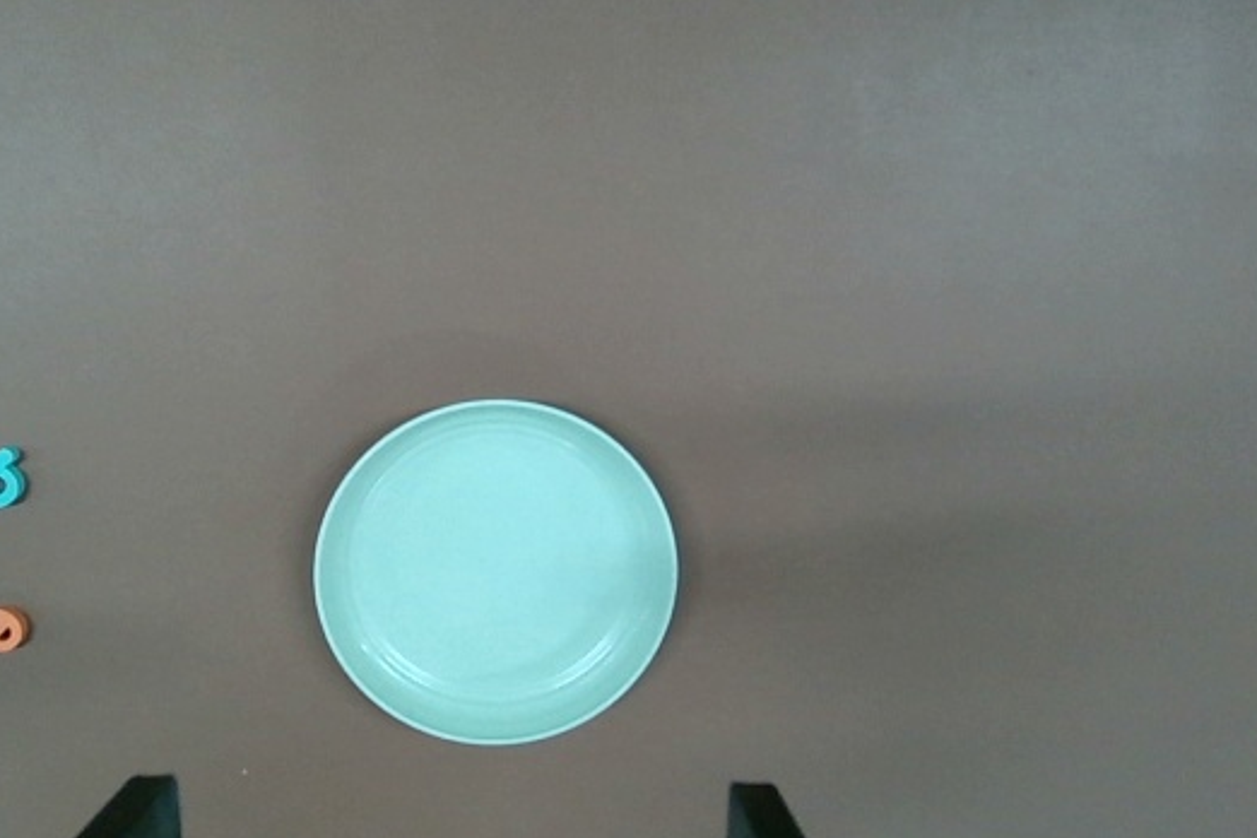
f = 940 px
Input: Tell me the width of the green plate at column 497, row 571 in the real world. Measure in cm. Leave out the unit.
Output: 20.0
